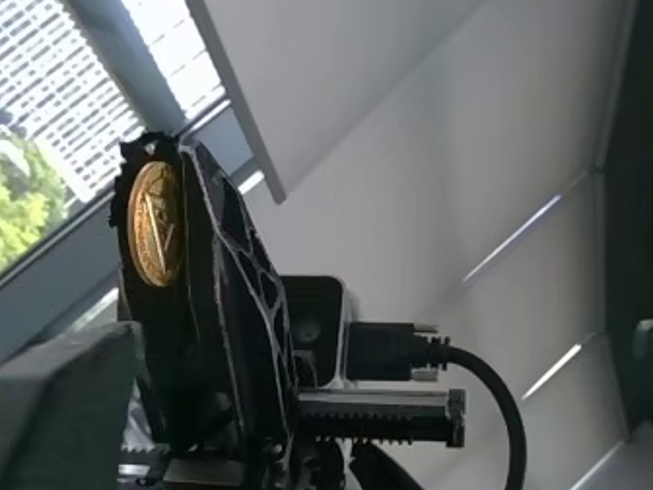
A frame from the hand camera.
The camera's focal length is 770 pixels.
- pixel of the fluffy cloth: not in the image
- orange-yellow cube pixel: no orange-yellow cube visible
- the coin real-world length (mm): 25
